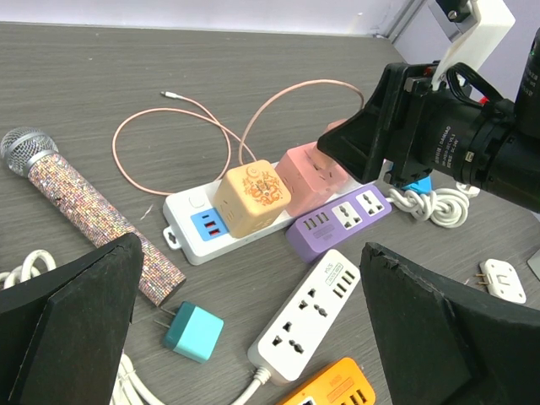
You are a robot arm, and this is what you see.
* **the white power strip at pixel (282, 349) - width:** 51 mm
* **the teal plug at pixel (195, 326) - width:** 44 mm
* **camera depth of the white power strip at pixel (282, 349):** 345 mm
